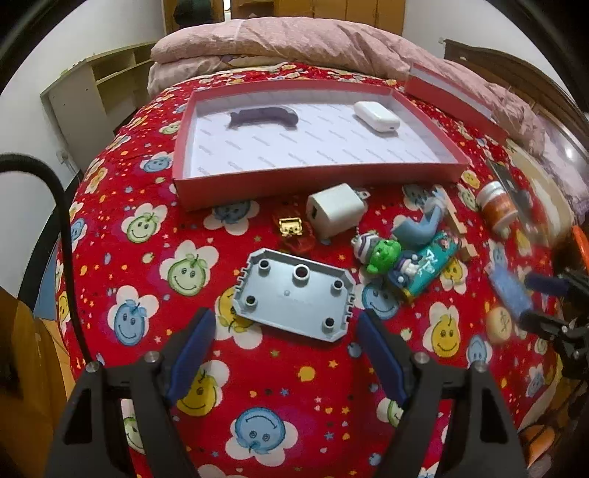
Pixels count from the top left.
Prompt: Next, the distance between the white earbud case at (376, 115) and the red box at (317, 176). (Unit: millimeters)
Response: 142 millimeters.

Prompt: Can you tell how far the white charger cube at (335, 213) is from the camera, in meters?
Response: 0.131 meters.

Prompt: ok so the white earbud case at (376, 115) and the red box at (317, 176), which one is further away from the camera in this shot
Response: The white earbud case.

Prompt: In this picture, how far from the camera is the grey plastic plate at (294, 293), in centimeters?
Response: 12.7 centimeters.

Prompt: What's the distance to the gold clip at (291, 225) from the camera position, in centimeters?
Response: 13.7 centimeters.

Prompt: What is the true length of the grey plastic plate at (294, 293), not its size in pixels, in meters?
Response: 0.065 meters.

